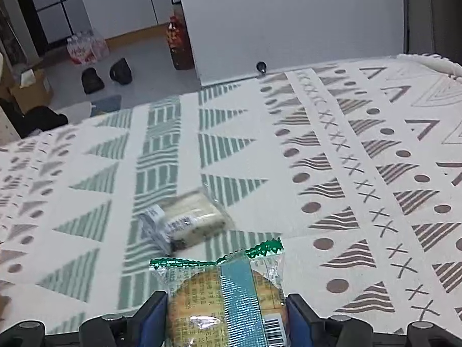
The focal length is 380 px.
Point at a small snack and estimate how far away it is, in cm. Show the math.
Pixel: (184, 221)
Opposite edges: (150, 237), (216, 203)
Size in the image = sqrt((216 - 150)**2 + (237 - 203)**2) = 74 px
Real size ~ 7.2 cm
Depth = focal length * real size / size in the image = 380 * 7.2 / 74 = 37.0 cm
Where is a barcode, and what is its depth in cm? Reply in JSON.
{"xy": [274, 329], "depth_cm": 12.3}
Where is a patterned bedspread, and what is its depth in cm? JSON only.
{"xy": [413, 196], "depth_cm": 34.0}
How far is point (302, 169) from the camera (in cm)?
40.6
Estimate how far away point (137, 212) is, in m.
0.417
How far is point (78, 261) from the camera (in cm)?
37.4
